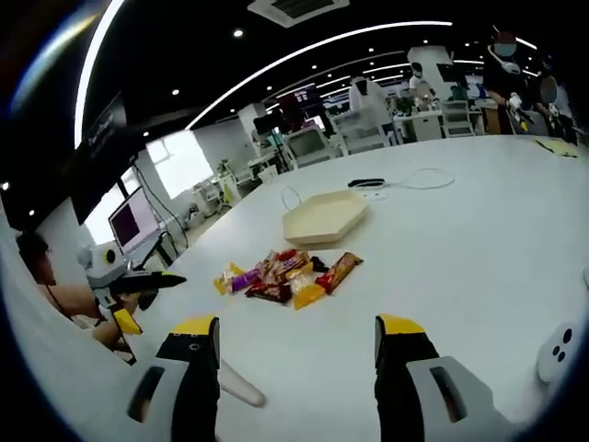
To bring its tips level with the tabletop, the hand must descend 11 centimetres.
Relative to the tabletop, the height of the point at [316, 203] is 2 centimetres.
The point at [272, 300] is 0 centimetres above the tabletop.
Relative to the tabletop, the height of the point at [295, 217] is 2 centimetres.
